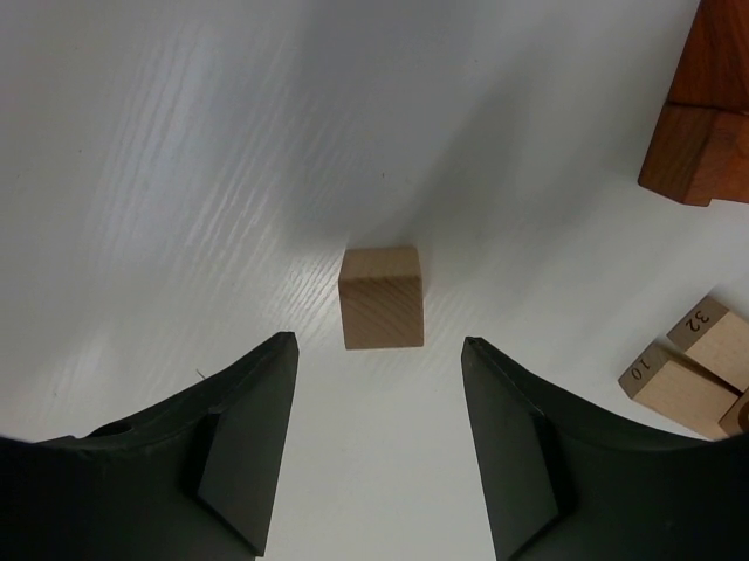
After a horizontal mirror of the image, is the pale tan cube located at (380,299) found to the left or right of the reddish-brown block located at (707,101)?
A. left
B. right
B. right
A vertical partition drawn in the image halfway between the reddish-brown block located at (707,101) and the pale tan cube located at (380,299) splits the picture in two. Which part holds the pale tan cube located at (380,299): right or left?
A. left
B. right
A. left
